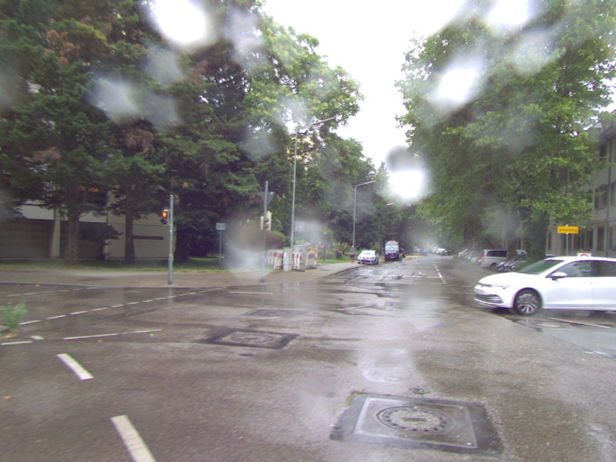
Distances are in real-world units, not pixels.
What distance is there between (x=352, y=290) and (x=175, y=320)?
9.18m

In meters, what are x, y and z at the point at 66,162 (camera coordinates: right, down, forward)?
(-10.70, -2.92, 21.02)

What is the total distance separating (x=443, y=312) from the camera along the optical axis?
11.5 metres

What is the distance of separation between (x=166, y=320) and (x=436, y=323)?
5410mm

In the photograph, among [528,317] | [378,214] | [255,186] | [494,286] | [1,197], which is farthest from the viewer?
[378,214]

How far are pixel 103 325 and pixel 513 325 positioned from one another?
26.0ft

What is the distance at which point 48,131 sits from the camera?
2073 cm

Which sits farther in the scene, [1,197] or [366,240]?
[366,240]

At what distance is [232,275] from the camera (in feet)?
75.4

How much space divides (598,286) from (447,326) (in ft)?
15.7

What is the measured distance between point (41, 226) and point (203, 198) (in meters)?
15.3

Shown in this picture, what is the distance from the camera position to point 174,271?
2348 cm

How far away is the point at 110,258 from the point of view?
32.0 m

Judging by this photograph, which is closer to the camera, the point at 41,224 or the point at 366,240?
the point at 41,224

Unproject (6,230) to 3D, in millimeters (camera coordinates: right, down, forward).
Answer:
(-20802, -19, 32572)

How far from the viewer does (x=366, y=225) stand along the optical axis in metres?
71.4

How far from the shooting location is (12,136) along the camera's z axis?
20720 millimetres

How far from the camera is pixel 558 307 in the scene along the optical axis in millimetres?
11438

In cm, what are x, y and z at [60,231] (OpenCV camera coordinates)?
(-1842, 8, 3510)

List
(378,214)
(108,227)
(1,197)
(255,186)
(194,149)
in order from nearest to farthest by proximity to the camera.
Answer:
(194,149) → (255,186) → (1,197) → (108,227) → (378,214)

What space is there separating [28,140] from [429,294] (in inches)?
709

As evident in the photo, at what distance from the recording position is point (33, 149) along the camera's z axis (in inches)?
900

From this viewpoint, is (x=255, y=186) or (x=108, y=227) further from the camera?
(x=108, y=227)
